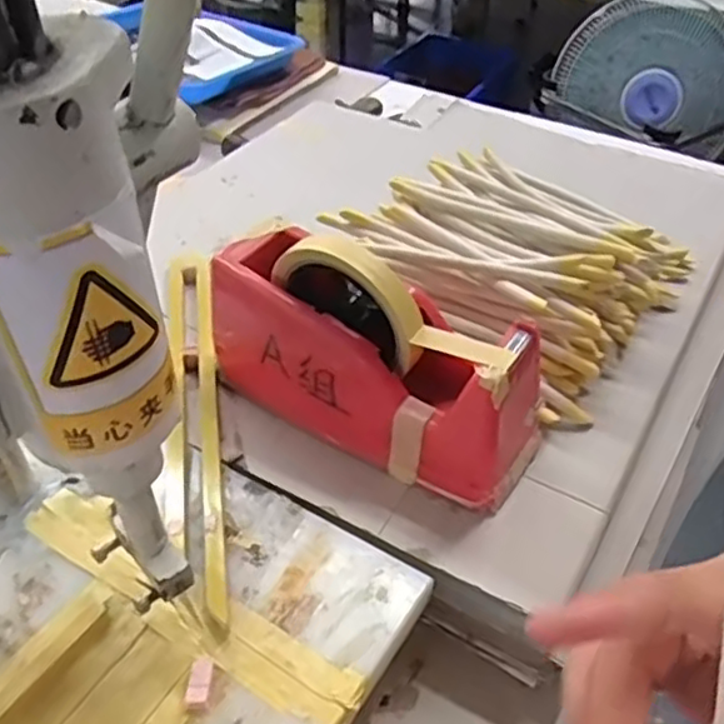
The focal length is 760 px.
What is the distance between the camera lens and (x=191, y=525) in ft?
1.36

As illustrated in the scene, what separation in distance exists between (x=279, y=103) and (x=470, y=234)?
471 mm

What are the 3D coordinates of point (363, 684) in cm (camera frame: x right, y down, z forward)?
(0.1, 15.1, 35.5)

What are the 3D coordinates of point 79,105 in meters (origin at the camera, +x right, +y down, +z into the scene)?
(-0.073, -0.066, 0.197)

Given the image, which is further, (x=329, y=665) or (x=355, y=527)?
(x=355, y=527)

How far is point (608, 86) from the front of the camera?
5.128 ft

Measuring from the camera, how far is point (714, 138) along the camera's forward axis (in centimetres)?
160.3

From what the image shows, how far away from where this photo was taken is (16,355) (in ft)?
0.77

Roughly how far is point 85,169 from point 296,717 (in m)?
0.26

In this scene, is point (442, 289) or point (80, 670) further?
point (442, 289)

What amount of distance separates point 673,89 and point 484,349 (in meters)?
1.40

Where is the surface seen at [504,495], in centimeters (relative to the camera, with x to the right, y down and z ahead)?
(8.0, 7.5, 42.0)

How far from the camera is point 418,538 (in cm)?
41.1

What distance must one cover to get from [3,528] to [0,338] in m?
0.22

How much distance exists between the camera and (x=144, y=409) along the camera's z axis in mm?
267

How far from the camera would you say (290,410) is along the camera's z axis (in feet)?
1.52

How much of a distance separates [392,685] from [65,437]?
0.811 feet

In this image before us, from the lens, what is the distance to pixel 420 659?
1.398ft

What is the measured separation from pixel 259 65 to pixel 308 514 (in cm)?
66.1

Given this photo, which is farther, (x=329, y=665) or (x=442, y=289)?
(x=442, y=289)

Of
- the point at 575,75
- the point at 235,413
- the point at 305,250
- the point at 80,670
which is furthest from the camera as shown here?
the point at 575,75

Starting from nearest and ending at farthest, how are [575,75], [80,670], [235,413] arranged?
[80,670], [235,413], [575,75]

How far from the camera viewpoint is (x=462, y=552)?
15.92 inches
